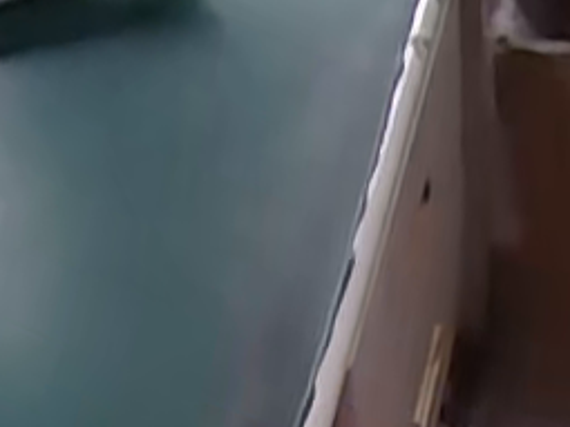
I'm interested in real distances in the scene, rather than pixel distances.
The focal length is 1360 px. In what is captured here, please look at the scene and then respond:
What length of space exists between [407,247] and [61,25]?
0.406 meters

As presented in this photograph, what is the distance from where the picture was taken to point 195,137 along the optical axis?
1.891 feet

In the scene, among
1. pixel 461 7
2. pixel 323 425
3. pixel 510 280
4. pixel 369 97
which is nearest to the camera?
pixel 323 425

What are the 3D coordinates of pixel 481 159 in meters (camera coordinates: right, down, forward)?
(0.160, -0.044, 1.099)

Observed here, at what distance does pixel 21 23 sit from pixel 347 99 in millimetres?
152

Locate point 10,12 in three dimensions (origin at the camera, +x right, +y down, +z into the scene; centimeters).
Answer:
(-12.0, -8.8, 61.5)

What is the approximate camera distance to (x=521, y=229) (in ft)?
3.816

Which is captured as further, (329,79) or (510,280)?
(510,280)

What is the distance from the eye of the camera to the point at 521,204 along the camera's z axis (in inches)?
44.94

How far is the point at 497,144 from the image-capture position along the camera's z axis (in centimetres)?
109.1

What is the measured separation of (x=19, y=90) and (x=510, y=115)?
569 mm

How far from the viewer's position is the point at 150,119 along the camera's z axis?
58.0 centimetres

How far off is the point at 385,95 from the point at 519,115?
20.75 inches

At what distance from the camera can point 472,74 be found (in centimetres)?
104.1

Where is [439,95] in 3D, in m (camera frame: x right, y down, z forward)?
(0.118, -0.090, 1.034)

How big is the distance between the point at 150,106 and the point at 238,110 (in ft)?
0.120

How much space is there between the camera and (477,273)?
1.198m

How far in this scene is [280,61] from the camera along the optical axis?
0.597 metres

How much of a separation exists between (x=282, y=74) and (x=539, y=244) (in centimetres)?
63.1

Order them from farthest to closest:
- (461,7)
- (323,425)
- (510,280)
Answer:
(510,280) → (461,7) → (323,425)

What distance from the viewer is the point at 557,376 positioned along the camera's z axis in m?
1.279

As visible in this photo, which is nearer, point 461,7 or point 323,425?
point 323,425
